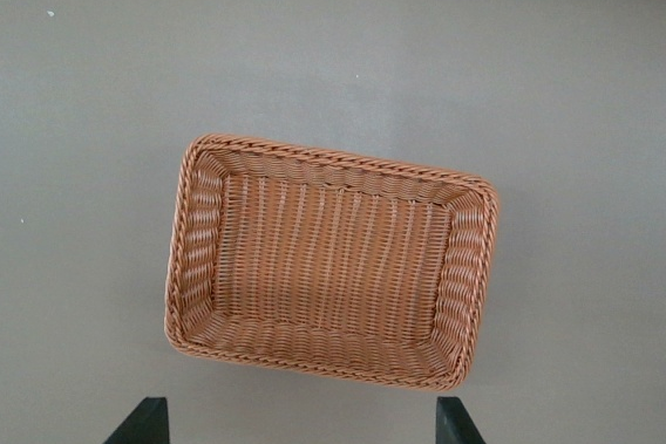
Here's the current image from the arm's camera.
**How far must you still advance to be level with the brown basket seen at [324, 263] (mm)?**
399 millimetres.

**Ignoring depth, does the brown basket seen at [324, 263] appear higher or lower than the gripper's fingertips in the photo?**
Higher.

